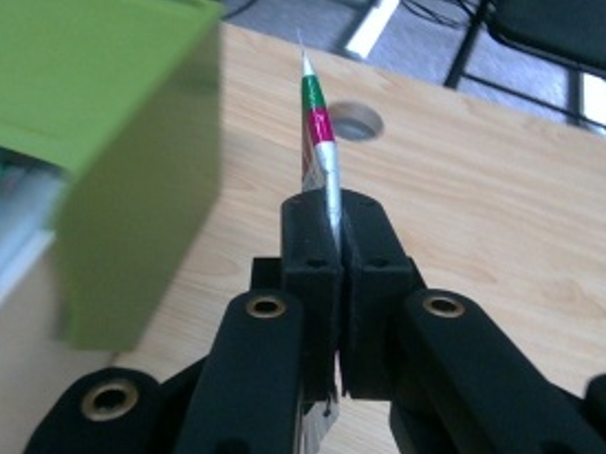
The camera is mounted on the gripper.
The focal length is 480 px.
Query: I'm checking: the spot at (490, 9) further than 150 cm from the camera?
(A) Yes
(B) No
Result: (B) No
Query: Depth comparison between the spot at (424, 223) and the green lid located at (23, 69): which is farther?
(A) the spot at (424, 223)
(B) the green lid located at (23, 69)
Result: (A) the spot at (424, 223)
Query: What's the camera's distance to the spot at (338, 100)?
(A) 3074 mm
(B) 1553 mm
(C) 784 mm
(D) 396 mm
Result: (D) 396 mm
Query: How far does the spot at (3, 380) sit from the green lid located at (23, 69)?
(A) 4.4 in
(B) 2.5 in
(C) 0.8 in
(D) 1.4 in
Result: (A) 4.4 in
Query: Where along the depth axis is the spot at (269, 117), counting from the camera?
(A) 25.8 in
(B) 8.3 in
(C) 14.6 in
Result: (C) 14.6 in
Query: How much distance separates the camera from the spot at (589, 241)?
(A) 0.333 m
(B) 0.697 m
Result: (A) 0.333 m
